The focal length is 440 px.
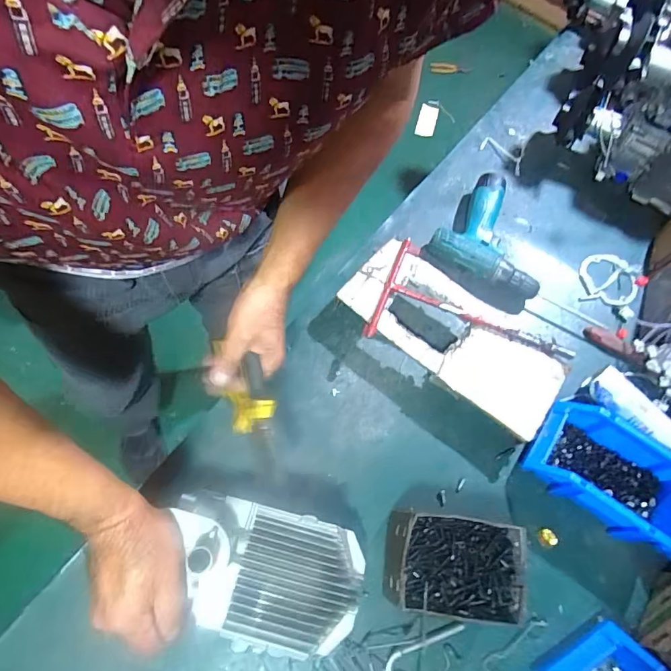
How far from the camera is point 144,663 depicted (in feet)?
1.60

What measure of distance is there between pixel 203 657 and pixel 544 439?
50.1 centimetres

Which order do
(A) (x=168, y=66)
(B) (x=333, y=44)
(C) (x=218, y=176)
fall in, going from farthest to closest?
1. (C) (x=218, y=176)
2. (B) (x=333, y=44)
3. (A) (x=168, y=66)

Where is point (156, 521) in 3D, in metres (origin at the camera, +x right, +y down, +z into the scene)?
(-0.161, 0.168, 0.401)

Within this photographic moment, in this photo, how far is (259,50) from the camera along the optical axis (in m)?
0.23

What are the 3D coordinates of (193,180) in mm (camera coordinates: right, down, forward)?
(-88, -97, 277)

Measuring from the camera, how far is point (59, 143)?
0.732 ft

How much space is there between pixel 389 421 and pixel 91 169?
0.49m

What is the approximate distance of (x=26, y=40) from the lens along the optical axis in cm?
17.1

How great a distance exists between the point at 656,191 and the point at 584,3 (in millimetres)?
485

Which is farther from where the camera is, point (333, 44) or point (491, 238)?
point (491, 238)

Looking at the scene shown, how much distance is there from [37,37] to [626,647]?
0.72 meters

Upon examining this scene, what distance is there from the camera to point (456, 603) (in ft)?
1.56

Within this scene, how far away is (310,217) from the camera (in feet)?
1.51

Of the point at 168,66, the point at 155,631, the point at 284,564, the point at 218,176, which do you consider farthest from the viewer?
the point at 284,564

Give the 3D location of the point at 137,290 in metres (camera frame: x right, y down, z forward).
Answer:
(-0.266, -0.061, 0.596)

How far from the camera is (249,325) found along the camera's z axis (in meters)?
0.47

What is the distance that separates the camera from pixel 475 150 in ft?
2.81

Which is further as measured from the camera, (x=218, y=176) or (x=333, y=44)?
(x=218, y=176)

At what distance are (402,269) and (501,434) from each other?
11.09 inches

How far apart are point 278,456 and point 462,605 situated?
0.894 feet

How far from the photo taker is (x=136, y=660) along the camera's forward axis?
49.0 centimetres

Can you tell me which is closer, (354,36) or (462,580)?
(354,36)
